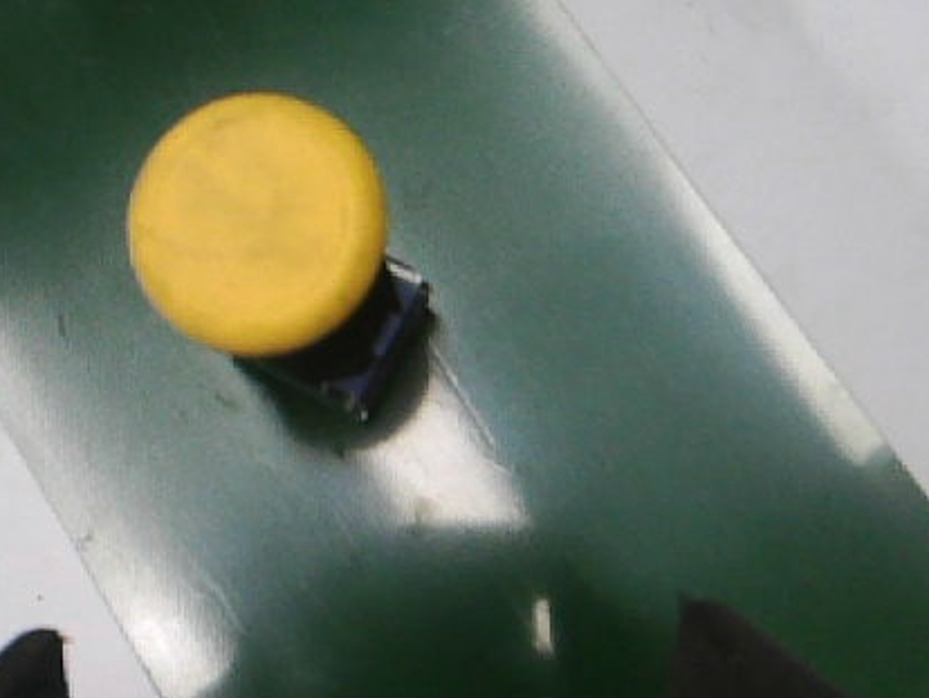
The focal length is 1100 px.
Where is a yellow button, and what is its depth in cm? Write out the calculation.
Pixel: (256, 203)
Opposite edges: (200, 340), (316, 108)
Size in the image = sqrt((316 - 200)^2 + (340 - 108)^2) = 259 px
Real size: about 3.7 cm
Distance from the camera = focal length * real size / size in the image = 1100 * 3.7 / 259 = 15.7 cm
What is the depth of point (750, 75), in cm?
29.7
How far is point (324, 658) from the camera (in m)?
0.21
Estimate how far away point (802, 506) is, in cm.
21.1
